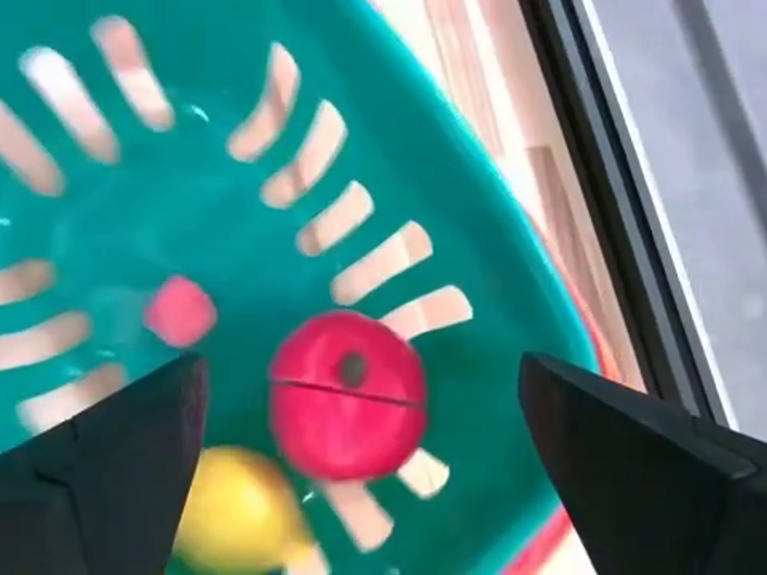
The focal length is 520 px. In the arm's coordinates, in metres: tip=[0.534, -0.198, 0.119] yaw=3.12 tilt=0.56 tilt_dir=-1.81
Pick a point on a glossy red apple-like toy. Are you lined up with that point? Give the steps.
Glossy red apple-like toy: pixel (349, 374)
Spot straight below the gripper: (336, 375)
Error right in the picture ≈ 0.005 m
Error up in the picture ≈ 0.000 m
Picture right, in the arm's axes = (cos(yaw), sin(yaw)) = (cos(3.12), sin(3.12)) = (-1.000, 0.022)
Picture up, in the arm's axes = (-sin(yaw), cos(yaw)) = (-0.022, -1.000)
Move = error right × picture right + error up × picture up = 0.005 × (-1.000, 0.022) + 0.000 × (-0.022, -1.000) = (-0.005, 0.000) m
Target = tip + move = (0.534, -0.198) + (-0.005, 0.000) = (0.529, -0.198) m
Distance to move = √((-0.005)² + 0.000²) = 0.005 m
Lined up (within 0.02 m)? 0.005 < 0.02, so yes
